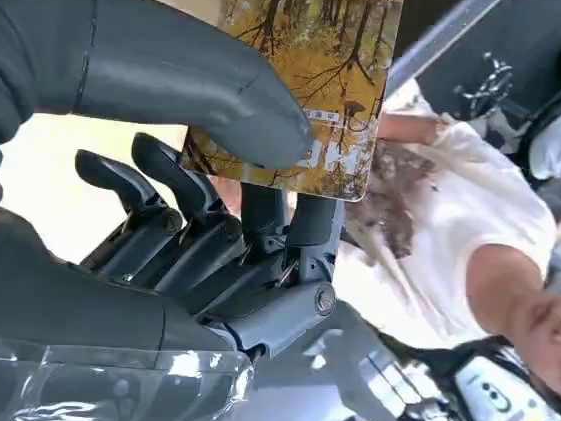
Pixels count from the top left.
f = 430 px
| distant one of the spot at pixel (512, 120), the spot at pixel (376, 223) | spot at pixel (512, 120) |
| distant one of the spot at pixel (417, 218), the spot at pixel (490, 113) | spot at pixel (490, 113) |
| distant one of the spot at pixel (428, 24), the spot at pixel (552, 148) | spot at pixel (552, 148) |
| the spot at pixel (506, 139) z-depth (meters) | 2.42 |
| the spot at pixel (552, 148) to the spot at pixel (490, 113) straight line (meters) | 0.39 |
